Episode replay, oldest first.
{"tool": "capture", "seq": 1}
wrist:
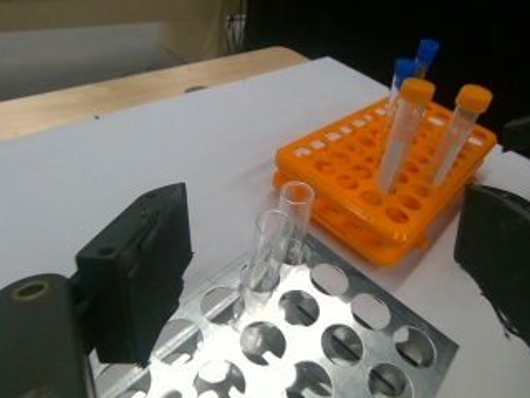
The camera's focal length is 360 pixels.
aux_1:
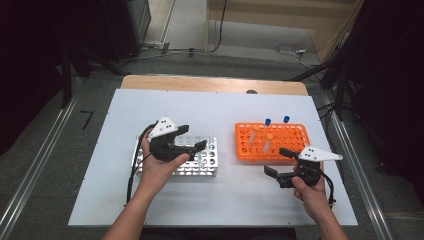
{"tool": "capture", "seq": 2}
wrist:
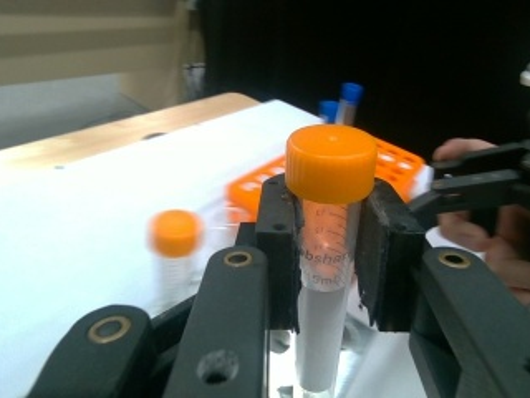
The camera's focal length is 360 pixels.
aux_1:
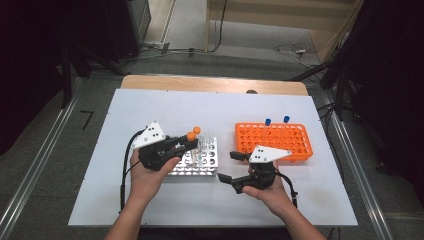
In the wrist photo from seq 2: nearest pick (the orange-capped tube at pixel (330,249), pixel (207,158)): the orange-capped tube at pixel (330,249)
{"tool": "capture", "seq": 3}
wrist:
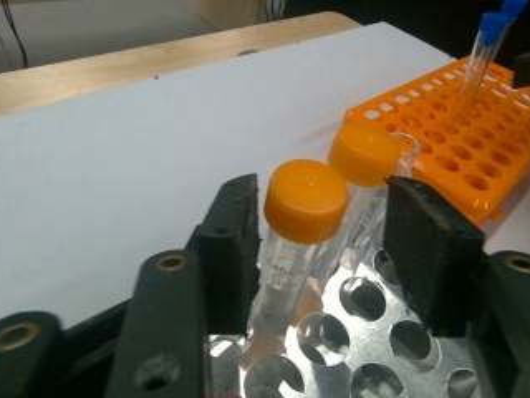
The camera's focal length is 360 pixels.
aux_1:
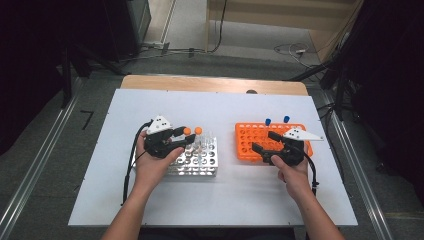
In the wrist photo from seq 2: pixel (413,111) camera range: 108.0cm
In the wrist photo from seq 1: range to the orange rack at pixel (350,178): 27.9cm
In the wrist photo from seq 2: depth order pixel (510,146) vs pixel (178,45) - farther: pixel (178,45)
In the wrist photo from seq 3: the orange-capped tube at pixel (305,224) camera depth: 8.5cm
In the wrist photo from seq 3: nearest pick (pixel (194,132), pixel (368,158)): pixel (368,158)
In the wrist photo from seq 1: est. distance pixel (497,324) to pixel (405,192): 11.8cm
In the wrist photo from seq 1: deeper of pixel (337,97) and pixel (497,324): pixel (337,97)
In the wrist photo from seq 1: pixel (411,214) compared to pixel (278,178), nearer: pixel (411,214)
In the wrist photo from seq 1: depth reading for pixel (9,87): 158.1cm
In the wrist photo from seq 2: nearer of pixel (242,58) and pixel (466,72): pixel (466,72)
